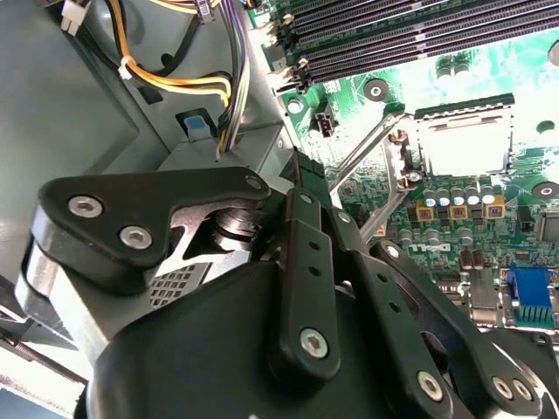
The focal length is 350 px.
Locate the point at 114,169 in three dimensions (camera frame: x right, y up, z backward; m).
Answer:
(-0.104, 0.024, -0.218)

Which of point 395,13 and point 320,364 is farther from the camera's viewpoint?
point 395,13

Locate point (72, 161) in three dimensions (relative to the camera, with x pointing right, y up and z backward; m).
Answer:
(-0.115, 0.026, -0.191)

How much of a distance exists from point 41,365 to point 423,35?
220 millimetres

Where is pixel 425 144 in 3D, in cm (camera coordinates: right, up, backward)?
(7.6, 3.2, -17.7)

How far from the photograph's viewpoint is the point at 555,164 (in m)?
0.170

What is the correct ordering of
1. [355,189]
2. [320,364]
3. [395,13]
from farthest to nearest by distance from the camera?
1. [355,189]
2. [395,13]
3. [320,364]

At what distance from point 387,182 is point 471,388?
140 mm

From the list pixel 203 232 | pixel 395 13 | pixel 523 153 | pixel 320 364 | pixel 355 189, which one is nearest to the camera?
pixel 320 364

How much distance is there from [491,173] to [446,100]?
0.046 meters

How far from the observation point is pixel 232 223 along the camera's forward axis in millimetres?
114

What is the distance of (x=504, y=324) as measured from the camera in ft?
0.717

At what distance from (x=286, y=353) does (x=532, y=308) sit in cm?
21.7

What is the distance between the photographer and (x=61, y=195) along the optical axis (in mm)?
73

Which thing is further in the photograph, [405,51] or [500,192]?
[500,192]

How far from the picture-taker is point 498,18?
13.0cm

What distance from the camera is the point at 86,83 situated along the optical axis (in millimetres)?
201

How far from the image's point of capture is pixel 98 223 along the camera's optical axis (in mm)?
72

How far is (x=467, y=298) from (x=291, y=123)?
172 millimetres

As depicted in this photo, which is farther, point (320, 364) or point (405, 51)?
point (405, 51)

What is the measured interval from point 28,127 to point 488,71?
8.62 inches

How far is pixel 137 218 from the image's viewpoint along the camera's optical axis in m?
0.078

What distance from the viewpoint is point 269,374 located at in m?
0.063
